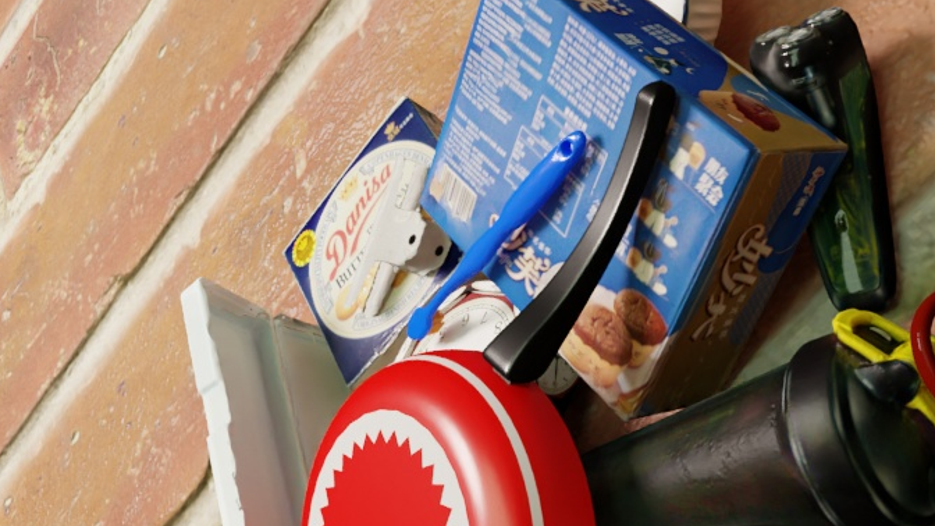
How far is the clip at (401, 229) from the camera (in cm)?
77.3
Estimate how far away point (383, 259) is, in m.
0.813
